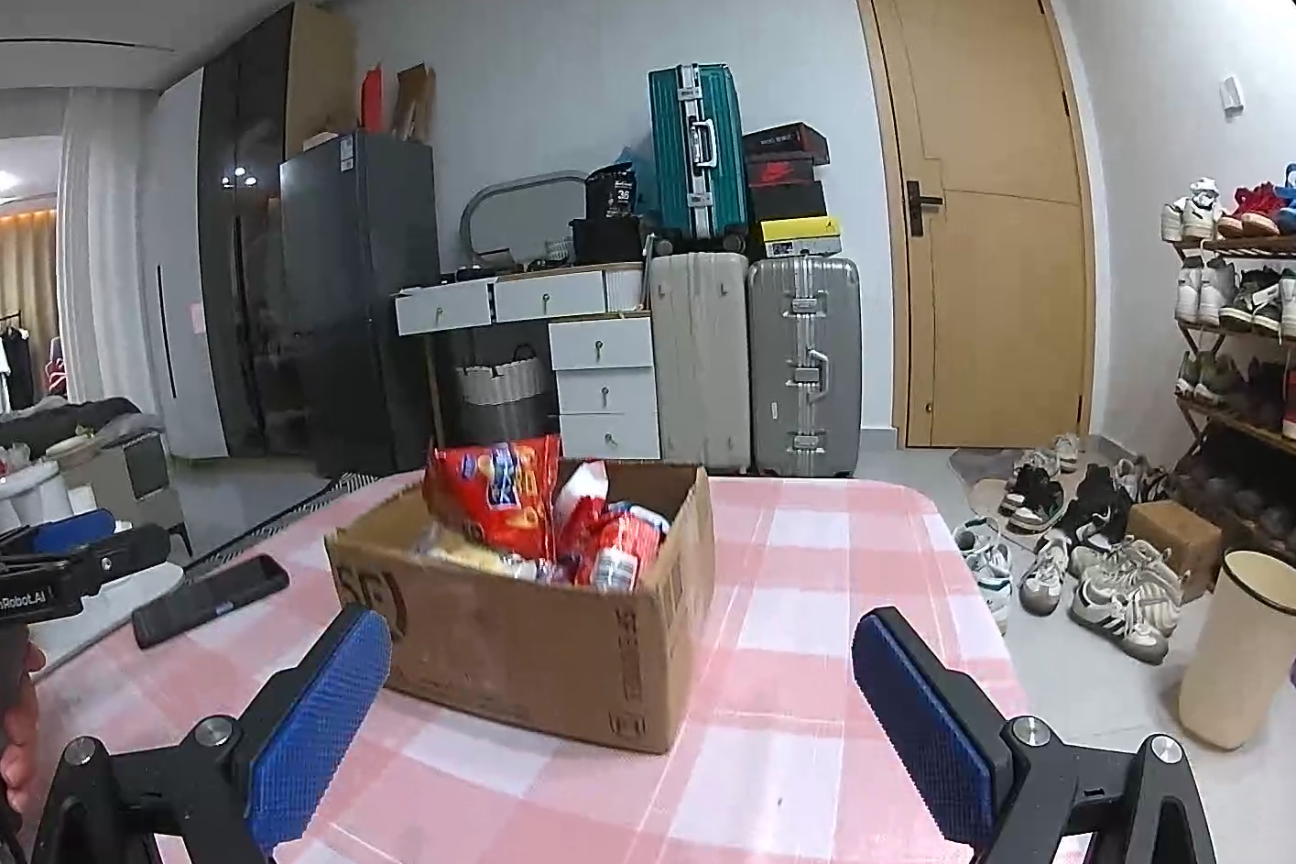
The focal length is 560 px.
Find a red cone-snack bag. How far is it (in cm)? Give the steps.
Pixel: (491, 495)
Edge pixels: (423, 490), (551, 497)
Span in pixels = √((551 − 423)² + (497 − 490)²) = 128 px
Actual span ≈ 9.0 cm
Depth = focal length × actual span / span in pixels = 560 × 9.0 / 128 = 39.4 cm
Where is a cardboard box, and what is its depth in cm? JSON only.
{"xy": [582, 664], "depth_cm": 28.2}
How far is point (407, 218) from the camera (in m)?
2.589
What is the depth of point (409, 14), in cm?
254.0
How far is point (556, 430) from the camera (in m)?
2.432
